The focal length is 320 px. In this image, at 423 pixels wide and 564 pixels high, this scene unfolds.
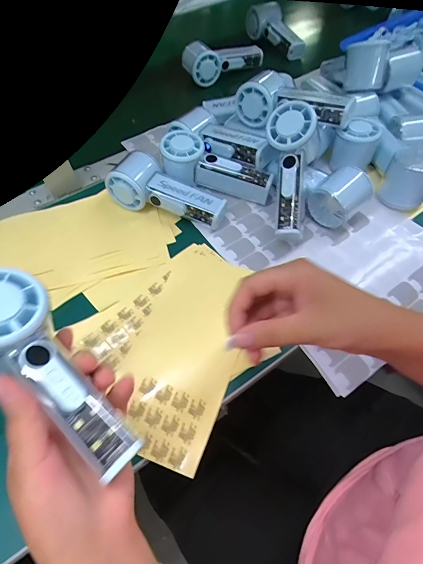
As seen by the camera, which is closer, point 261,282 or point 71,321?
point 261,282

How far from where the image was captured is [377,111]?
0.479 m

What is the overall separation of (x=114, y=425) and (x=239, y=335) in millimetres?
102

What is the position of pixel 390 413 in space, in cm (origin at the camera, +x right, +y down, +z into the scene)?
(22.8, 16.7, 41.2)

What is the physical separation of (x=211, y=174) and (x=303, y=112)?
0.131 m

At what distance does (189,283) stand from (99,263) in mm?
118

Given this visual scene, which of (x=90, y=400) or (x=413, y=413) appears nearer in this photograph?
(x=90, y=400)

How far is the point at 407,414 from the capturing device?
403mm

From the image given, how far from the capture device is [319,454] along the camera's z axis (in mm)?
455

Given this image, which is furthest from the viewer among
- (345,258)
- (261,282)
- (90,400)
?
(345,258)

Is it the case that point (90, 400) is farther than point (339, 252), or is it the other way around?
point (339, 252)

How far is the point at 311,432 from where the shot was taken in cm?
46.4

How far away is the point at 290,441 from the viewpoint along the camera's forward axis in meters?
0.475

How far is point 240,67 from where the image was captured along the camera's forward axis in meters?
0.637

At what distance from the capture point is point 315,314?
0.226m

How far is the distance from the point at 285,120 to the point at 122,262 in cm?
25.6

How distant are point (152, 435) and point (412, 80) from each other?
0.657 metres

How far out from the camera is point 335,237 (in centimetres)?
40.5

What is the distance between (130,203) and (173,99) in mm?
365

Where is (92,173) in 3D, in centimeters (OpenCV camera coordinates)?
(-17.6, -16.0, 47.6)

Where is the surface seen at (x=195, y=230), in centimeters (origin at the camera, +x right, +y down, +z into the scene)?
(-2.1, -6.7, 42.0)

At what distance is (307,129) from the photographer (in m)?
0.369

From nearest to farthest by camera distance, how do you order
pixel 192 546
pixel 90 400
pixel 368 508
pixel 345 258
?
pixel 90 400
pixel 368 508
pixel 345 258
pixel 192 546
